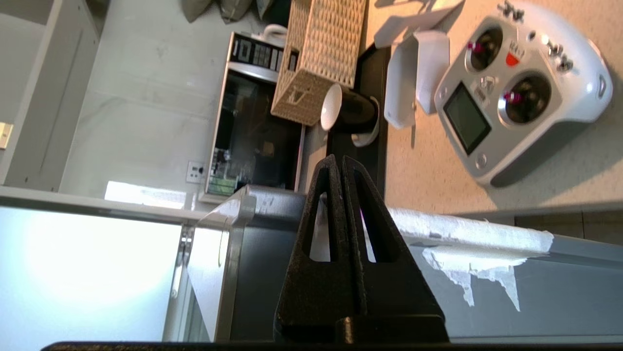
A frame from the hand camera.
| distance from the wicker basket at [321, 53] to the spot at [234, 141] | 39 cm |
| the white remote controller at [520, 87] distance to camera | 32 cm |
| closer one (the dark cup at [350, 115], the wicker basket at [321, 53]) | The dark cup |
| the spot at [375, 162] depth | 61 cm |
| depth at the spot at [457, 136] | 39 cm |
